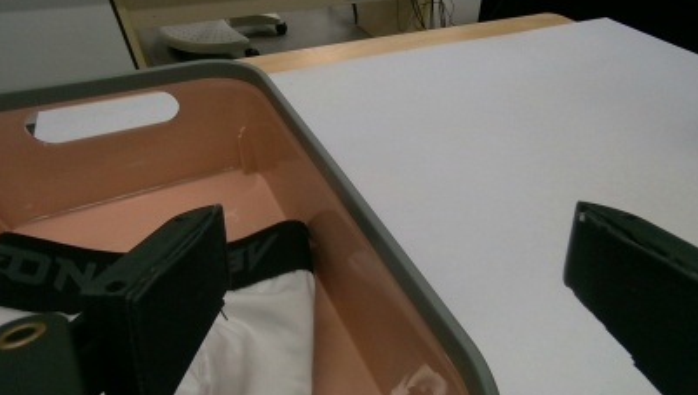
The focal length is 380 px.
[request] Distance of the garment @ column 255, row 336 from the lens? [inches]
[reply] 6.9 inches
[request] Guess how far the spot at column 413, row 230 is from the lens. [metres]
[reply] 0.271 metres
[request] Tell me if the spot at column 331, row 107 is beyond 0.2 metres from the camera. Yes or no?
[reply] yes
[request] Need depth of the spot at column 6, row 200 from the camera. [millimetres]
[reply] 239 millimetres
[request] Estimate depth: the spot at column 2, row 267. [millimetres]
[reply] 172 millimetres
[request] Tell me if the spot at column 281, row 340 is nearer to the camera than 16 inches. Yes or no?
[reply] yes
